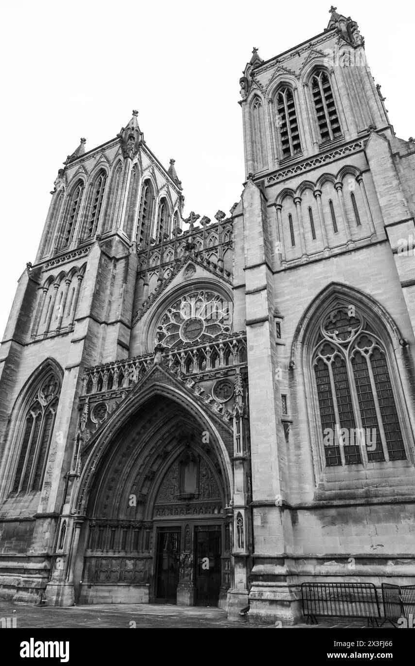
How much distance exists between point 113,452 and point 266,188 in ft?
44.8

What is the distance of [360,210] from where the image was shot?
1740cm

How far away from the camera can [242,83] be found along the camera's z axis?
26258mm

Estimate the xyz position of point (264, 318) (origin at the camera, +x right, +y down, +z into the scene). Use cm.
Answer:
(201, -52, 1558)

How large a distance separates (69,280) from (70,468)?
464 inches

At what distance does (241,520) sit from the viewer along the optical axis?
1272cm

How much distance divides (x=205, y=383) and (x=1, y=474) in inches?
439

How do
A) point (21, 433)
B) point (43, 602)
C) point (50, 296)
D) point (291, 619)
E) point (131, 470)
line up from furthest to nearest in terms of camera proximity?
point (50, 296) → point (21, 433) → point (131, 470) → point (43, 602) → point (291, 619)

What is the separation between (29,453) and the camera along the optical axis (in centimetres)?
2014

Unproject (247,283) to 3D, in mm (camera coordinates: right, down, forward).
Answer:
(1551, -1939, 17134)

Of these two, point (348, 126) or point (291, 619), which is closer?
point (291, 619)

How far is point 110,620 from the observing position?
34.9ft

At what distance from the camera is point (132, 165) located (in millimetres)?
29386

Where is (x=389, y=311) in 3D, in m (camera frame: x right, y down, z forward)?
(5.95, -0.71, 14.42)

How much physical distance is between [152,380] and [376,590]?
9.81 m

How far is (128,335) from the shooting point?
21.8 m

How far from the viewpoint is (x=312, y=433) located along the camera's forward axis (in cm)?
1402

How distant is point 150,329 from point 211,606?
39.4 ft

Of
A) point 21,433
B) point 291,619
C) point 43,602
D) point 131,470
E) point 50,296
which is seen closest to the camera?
point 291,619

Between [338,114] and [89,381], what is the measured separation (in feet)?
56.2

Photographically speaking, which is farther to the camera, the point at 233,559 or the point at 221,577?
the point at 221,577

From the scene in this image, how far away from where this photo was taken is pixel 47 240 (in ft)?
94.2

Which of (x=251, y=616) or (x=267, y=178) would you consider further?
(x=267, y=178)
